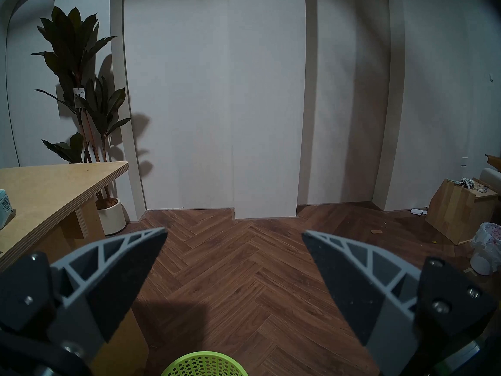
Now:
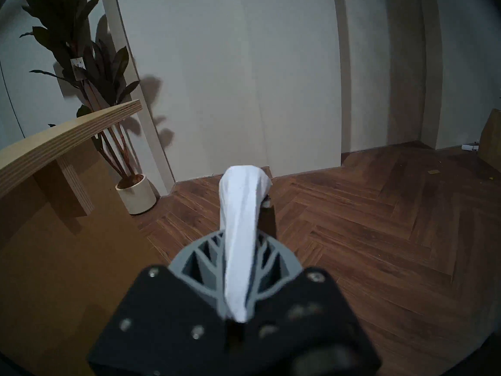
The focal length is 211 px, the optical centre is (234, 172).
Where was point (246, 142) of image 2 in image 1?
[217, 183]
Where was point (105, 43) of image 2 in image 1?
[106, 79]
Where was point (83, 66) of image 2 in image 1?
[83, 96]
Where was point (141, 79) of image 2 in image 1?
[133, 115]
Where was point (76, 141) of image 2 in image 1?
[87, 198]
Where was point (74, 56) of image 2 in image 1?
[76, 86]
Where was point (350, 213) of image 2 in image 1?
[293, 260]
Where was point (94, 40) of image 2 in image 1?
[97, 75]
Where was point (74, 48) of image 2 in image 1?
[78, 78]
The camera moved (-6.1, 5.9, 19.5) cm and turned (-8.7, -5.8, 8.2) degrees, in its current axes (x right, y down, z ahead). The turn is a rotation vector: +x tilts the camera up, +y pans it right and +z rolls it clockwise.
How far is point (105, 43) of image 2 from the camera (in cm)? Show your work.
Match in image 1: (106, 79)
Lens distortion: too large to triangulate
Depth by eye ≈ 111.5 cm
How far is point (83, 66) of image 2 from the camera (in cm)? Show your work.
Match in image 1: (83, 96)
Lens distortion: too large to triangulate
Depth by eye ≈ 104.5 cm
